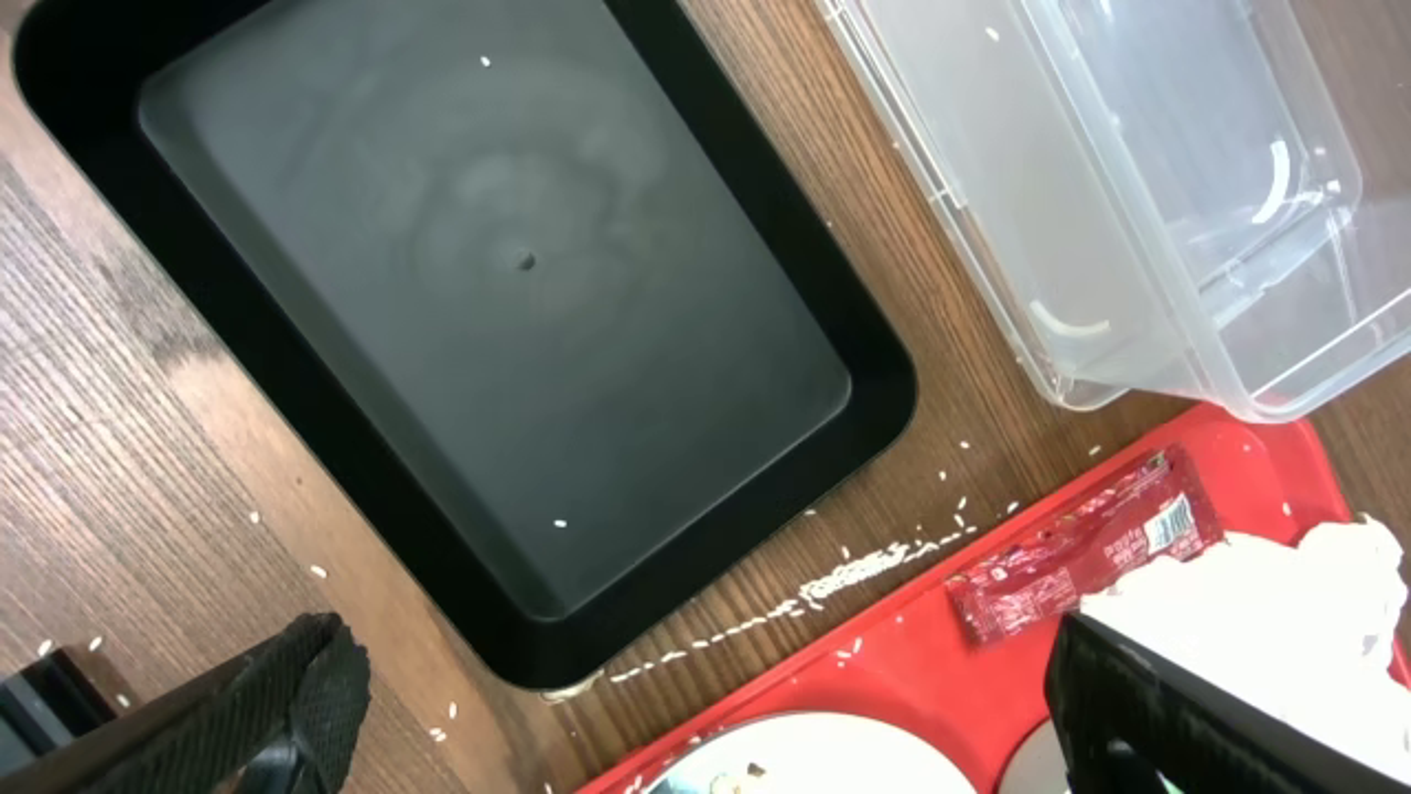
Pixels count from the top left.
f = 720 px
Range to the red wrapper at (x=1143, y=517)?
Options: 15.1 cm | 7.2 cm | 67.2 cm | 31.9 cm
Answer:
31.9 cm
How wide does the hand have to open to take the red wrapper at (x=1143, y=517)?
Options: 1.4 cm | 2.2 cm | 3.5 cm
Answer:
3.5 cm
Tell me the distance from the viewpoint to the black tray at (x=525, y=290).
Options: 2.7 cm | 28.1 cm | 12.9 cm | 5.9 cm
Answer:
28.1 cm
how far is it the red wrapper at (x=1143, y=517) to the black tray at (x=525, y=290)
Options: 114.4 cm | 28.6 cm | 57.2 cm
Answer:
28.6 cm
